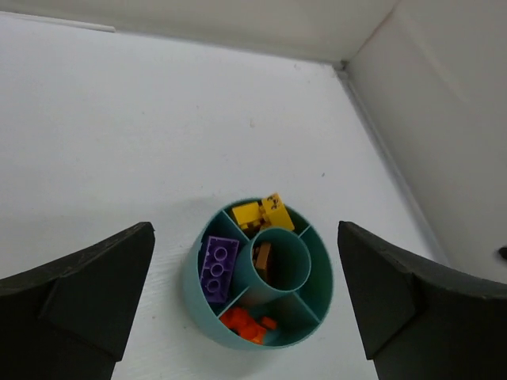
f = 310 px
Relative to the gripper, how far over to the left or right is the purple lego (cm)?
left by 2.8 cm
